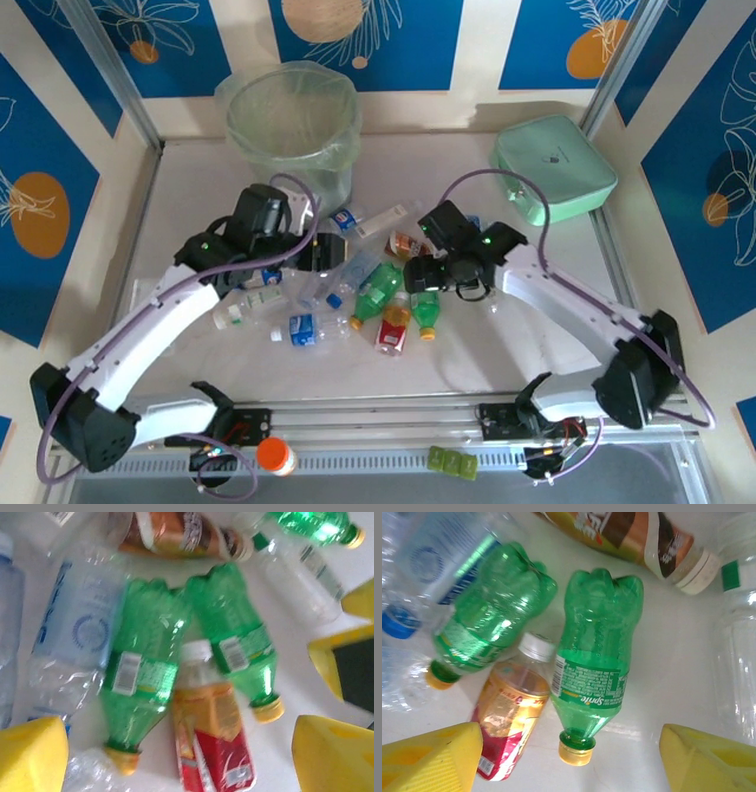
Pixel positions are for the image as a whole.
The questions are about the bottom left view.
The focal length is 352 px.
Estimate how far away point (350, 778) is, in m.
0.065
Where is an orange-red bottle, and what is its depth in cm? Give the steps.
Position in the image: (201, 703)
Edges: (174, 728), (239, 712)
Apparent span = sqrt((239 - 174)^2 + (728 - 712)^2) = 67 px
Real span: about 5.8 cm
Depth = focal length * real span / apparent span = 352 * 5.8 / 67 = 30.5 cm
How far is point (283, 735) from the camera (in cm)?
39.1
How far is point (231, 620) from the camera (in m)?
0.332
